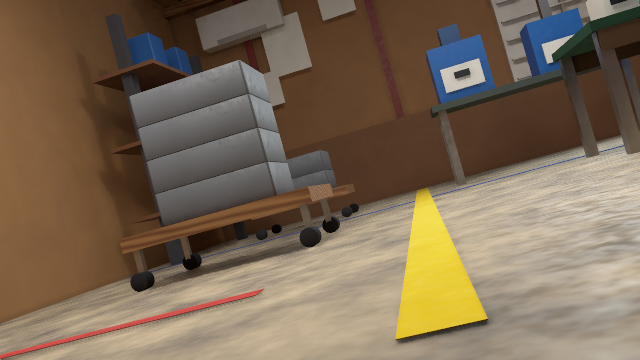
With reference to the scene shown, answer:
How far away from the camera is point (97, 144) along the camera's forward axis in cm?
511.3

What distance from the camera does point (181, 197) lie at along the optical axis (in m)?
3.03

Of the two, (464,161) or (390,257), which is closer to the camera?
(390,257)

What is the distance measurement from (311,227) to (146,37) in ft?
10.78

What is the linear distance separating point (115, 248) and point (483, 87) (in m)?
3.63

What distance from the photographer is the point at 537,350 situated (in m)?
0.61

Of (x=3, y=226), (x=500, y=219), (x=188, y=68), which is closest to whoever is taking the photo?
(x=500, y=219)

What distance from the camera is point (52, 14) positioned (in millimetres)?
4982

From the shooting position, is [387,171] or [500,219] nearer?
[500,219]

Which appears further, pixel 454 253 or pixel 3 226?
pixel 3 226

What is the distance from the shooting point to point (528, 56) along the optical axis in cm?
515.6

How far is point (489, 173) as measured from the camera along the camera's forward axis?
5926mm

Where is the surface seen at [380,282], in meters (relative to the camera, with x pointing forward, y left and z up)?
(1.279, -0.140, -0.238)

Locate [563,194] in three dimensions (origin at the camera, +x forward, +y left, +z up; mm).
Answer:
(2037, -900, -54)

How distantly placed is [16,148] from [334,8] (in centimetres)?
441.7

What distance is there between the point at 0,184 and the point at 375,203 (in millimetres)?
3829

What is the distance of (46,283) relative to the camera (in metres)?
3.97

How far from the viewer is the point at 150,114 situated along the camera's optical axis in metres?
3.06

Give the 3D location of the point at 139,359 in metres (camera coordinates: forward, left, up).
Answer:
(1.158, 0.379, -0.377)

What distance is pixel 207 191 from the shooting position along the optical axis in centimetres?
300.7

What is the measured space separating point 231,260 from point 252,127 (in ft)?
3.07

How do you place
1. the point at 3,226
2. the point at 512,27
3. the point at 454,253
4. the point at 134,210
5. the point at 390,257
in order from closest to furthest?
1. the point at 454,253
2. the point at 390,257
3. the point at 3,226
4. the point at 134,210
5. the point at 512,27

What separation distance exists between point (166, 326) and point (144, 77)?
13.373 feet
